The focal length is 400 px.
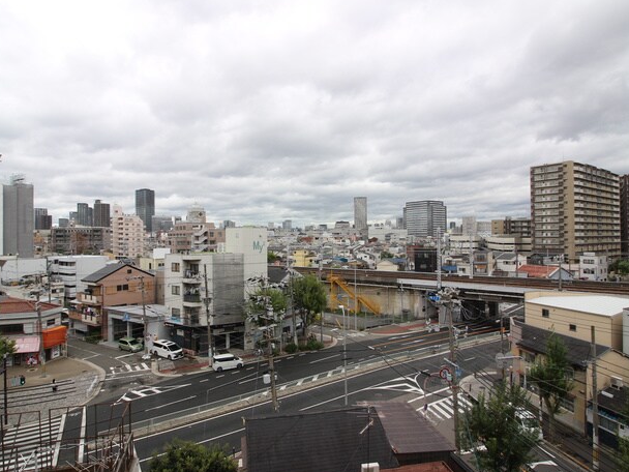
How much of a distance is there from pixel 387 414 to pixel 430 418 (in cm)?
703

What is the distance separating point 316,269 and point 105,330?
35016mm

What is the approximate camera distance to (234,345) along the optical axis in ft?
117

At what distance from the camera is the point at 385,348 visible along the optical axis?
114 feet

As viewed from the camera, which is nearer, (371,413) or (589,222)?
(371,413)

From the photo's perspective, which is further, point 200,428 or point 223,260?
point 223,260

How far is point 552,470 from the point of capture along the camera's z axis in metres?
16.4

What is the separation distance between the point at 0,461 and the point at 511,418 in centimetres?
1930

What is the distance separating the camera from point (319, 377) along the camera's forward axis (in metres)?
27.1

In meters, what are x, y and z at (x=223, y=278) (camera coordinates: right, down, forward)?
(-7.98, 3.84, 34.74)

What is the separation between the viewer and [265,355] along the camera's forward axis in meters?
32.6

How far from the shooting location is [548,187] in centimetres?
7565

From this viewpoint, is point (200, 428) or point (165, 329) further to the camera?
point (165, 329)

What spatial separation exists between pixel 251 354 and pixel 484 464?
77.5 feet

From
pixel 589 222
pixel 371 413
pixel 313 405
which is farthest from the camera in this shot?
pixel 589 222

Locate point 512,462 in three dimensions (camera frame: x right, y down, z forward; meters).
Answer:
(6.35, 7.28, 12.77)

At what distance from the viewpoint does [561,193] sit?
244 feet

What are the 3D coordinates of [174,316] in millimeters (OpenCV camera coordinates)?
(-12902, 7434, 36112)

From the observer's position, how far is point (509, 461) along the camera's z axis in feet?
42.0

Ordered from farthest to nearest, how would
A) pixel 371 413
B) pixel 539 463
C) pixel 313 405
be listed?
pixel 313 405 → pixel 539 463 → pixel 371 413

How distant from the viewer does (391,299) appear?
51368mm

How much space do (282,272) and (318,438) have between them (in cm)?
3149

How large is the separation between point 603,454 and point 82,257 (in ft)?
173
